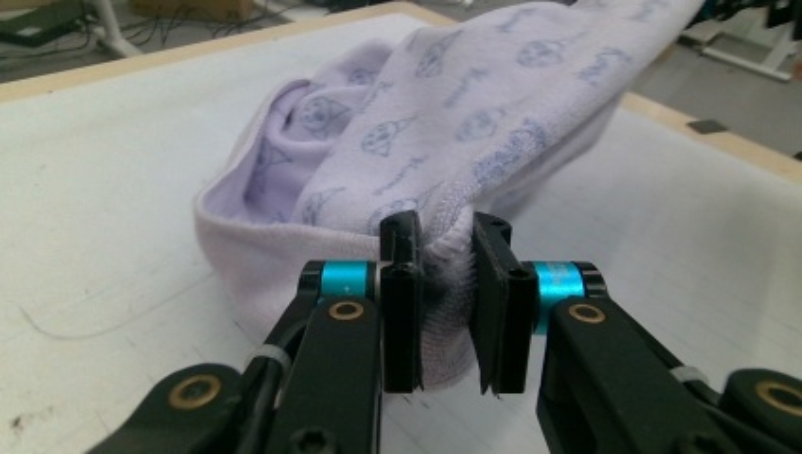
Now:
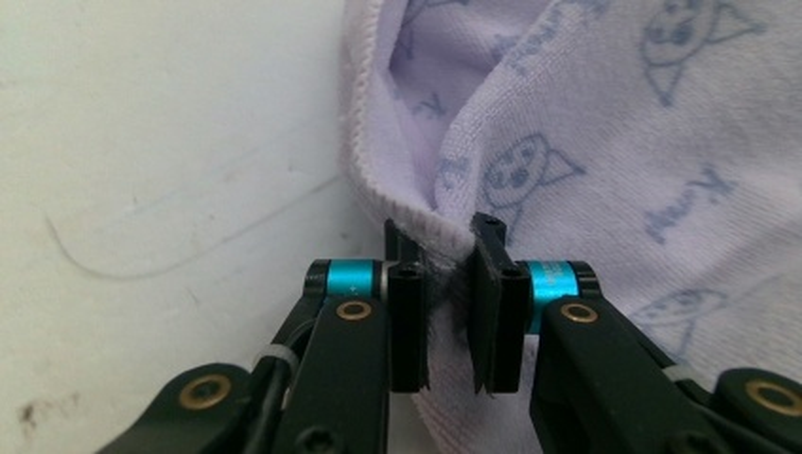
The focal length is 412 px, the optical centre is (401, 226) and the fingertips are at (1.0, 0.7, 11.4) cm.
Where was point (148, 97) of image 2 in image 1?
[93, 228]
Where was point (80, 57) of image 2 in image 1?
[40, 206]
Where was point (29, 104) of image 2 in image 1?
[2, 239]
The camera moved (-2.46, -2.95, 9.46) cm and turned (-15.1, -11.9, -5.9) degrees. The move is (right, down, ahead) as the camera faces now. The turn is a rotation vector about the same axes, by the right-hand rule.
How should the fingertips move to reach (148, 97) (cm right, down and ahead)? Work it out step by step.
Match in image 1: (93, 228)
Lens distortion: small
Corrected for the turn = (93, 228) rotated by (15.1, 11.9, 5.9) degrees = (207, 98)
Disparity in x = 207 - 148 = 59 px
Pixels from centre = 207 - 401 = -194 px
Depth = (focal length * move right - pixels from centre * move ahead) / disparity = (412 * (-2.46) - (-194) * 9.46) / 59 = (-1013.52 - (-1835.24)) / 59 = 821.72 / 59 = 13.9 cm
Right of the camera ~ -8.7 cm
Down from the camera ~ -4.4 cm
Offset = (right, down, depth) - fingertips = (-8.7, -4.4, 13.9) - (1.0, 0.7, 11.4) = (-9.7, -5.1, 2.5) cm
Between the fingers? no
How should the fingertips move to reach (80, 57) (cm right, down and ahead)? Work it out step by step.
Match in image 1: (40, 206)
Lens distortion: small
Corrected for the turn = (40, 206) rotated by (15.1, 11.9, 5.9) degrees = (164, 73)
Disparity in x = 164 - 80 = 84 px
Pixels from centre = 164 - 401 = -237 px
Depth = (focal length * move right - pixels from centre * move ahead) / disparity = (412 * (-2.46) - (-237) * 9.46) / 84 = (-1013.52 - (-2242.02)) / 84 = 1228.5 / 84 = 14.6 cm
Right of the camera ~ -11.5 cm
Down from the camera ~ -6.1 cm
Offset = (right, down, depth) - fingertips = (-11.5, -6.1, 14.6) - (1.0, 0.7, 11.4) = (-12.5, -6.8, 3.2) cm
Between the fingers? no
